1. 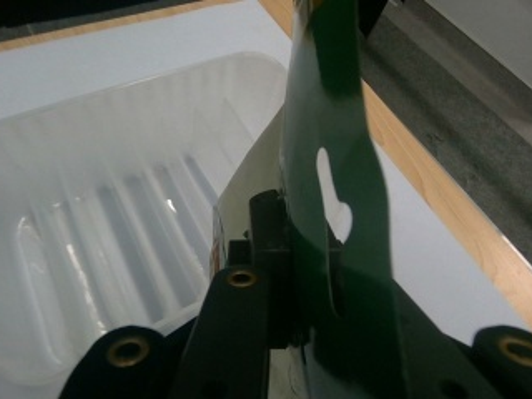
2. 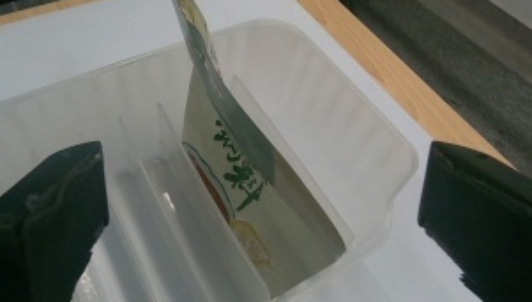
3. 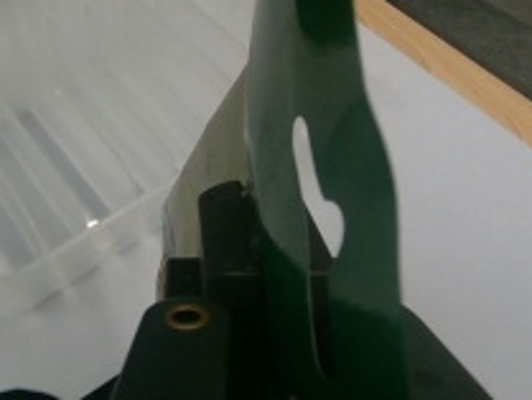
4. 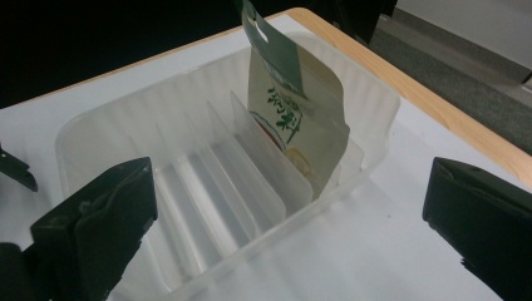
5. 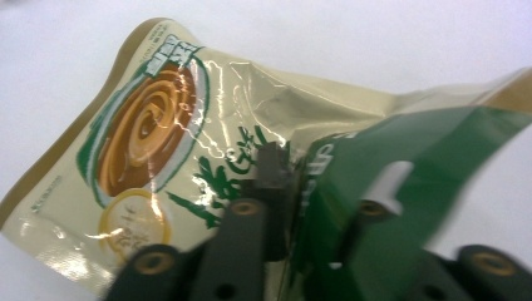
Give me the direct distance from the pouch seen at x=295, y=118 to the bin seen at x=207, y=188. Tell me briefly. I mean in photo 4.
Looks like 117 mm.
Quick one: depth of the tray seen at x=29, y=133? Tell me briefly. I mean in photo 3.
It's roughly 332 mm from the lens.
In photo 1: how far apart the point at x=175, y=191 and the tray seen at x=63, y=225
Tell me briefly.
Roughly 89 mm in a straight line.
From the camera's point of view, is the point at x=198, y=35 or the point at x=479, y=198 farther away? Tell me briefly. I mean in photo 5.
Looks like the point at x=198, y=35.
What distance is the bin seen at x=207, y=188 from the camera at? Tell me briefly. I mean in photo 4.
It's about 265 mm away.
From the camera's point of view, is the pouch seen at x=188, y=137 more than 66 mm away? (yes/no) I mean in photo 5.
Yes
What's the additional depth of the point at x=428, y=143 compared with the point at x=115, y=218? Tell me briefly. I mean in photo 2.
By about 80 mm.
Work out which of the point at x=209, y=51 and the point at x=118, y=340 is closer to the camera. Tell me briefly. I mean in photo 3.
Going with the point at x=118, y=340.
